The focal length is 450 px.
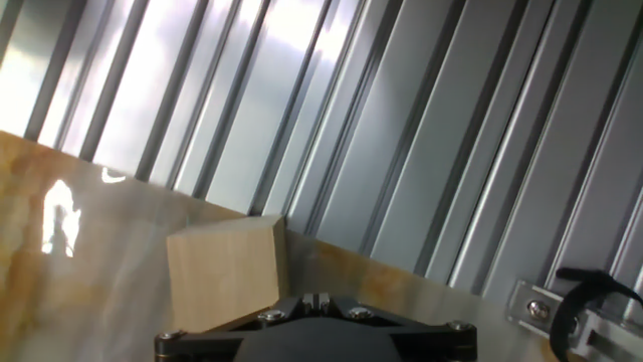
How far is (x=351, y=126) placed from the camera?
1.013 ft

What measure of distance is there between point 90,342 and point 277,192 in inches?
6.40

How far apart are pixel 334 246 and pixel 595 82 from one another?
0.684 feet

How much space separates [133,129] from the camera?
0.31 meters

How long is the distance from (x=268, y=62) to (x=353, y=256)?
0.14 metres

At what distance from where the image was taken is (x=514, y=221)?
0.31m

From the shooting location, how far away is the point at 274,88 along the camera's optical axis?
1.012ft

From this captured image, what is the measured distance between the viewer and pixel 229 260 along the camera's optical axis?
24.8 centimetres

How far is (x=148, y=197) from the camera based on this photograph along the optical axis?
30.9 centimetres

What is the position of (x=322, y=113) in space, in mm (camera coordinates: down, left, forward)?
(-43, 2, 309)

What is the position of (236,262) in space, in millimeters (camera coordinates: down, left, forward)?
(47, 48, 248)

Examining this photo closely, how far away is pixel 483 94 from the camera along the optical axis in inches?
12.14

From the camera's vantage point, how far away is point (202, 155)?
0.31 meters

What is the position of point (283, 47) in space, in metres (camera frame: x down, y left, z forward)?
(-0.088, 0.027, 0.308)

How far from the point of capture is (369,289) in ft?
1.02

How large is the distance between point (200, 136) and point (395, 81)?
138mm

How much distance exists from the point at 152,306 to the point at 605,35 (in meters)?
0.36

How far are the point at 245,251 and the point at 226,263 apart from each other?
0.040 feet
